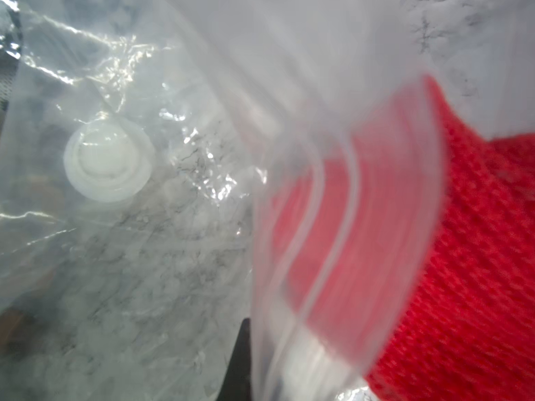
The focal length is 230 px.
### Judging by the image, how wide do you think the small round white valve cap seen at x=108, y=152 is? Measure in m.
0.069 meters

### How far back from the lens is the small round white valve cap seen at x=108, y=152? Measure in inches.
6.8 inches

